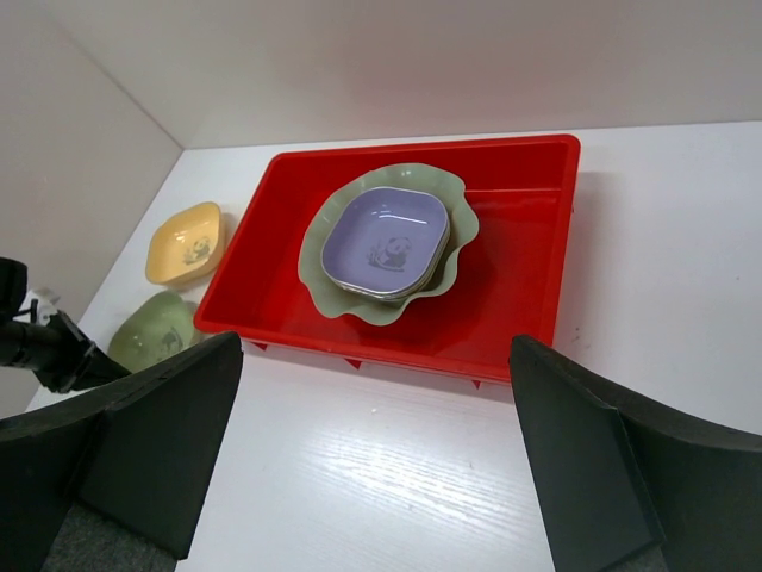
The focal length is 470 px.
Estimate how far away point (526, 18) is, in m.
0.503
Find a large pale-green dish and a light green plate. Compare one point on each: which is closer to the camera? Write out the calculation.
Large pale-green dish: at (335, 303), depth ~ 55.0 cm
Light green plate: at (157, 333), depth ~ 71.3 cm
Compare the depths: 55.0 < 71.3
Answer: large pale-green dish
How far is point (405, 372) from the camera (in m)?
0.534
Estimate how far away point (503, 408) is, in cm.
47.5
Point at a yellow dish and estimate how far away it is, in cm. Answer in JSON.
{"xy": [186, 249], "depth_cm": 79.1}
